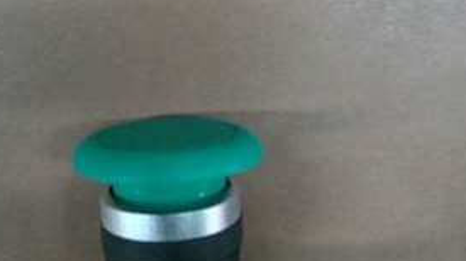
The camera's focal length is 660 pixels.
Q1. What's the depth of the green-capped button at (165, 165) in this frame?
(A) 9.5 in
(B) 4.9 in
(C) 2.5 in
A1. B

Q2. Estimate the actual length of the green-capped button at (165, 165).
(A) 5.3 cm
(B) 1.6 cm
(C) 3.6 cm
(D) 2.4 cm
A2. C

